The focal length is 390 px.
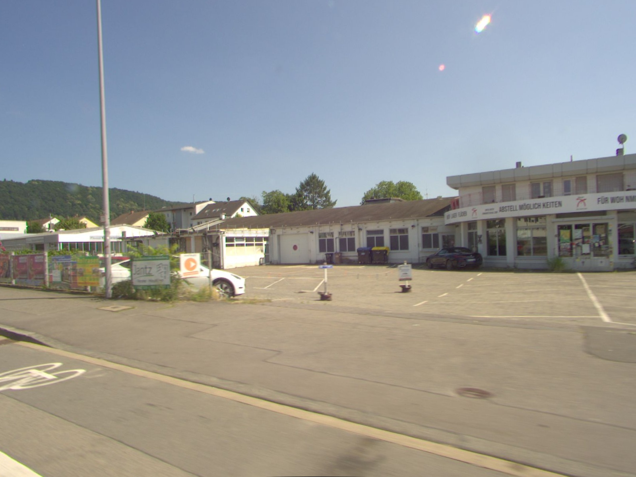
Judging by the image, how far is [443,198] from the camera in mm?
40313

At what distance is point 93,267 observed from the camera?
11184mm

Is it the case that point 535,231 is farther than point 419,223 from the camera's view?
No

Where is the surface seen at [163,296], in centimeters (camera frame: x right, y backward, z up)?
(-385, -966, -140)

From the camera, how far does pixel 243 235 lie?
37.6 meters

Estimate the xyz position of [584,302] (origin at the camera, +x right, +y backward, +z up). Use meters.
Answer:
(7.46, -10.97, -1.72)

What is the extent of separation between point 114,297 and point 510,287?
45.4 ft

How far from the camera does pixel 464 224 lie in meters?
27.4

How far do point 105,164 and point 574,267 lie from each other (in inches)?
831

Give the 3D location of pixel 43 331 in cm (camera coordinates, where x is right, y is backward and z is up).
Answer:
(-492, -692, -161)

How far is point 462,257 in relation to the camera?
914 inches

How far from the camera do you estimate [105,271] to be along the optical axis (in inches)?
421

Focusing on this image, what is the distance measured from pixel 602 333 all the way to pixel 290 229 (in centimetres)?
3445

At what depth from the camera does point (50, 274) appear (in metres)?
12.6

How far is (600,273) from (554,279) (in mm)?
4233

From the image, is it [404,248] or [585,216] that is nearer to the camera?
[585,216]

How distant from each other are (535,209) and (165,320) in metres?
20.6

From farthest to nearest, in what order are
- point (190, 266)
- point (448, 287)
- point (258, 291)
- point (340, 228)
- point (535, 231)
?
point (340, 228) > point (535, 231) > point (258, 291) > point (448, 287) > point (190, 266)

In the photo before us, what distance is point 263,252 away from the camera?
4022 cm

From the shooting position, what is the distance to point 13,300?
33.8ft

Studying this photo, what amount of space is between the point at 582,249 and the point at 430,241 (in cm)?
1380

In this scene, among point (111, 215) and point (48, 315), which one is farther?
point (111, 215)

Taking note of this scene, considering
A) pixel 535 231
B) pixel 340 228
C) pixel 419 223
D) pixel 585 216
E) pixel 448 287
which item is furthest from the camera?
pixel 340 228
